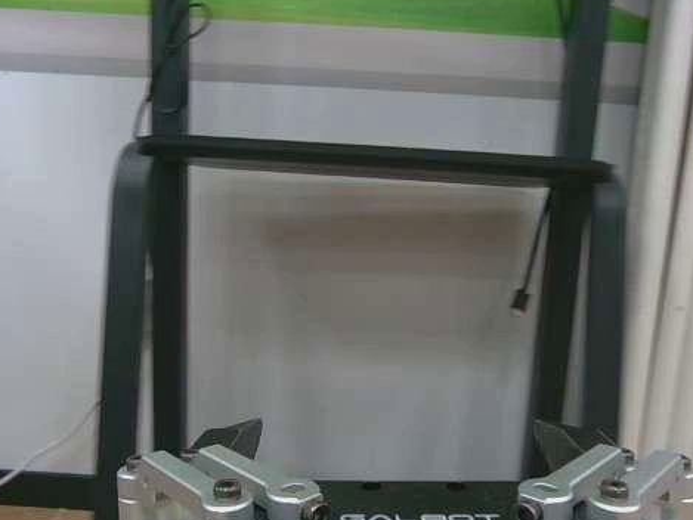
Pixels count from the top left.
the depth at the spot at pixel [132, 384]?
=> Depth: 23.6 in.
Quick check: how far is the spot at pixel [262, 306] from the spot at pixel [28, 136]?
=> roughly 16.6 in
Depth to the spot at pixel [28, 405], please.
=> It's roughly 36.4 in from the lens.
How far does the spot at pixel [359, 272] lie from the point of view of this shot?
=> 34.2 in or so.
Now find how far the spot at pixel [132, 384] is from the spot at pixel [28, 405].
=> I get 17.5 in.
